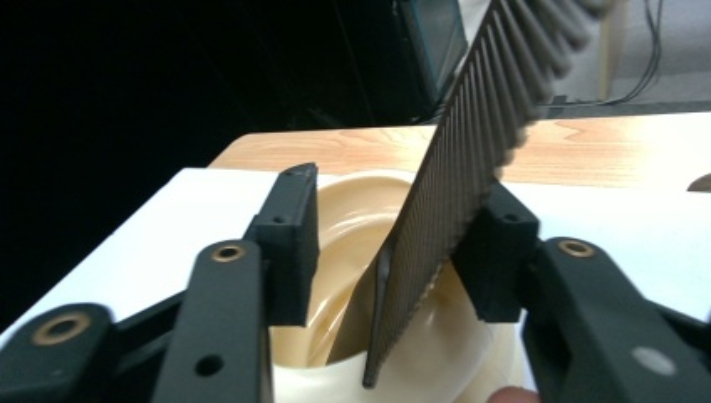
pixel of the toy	Not found.
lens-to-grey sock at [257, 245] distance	Not in view.
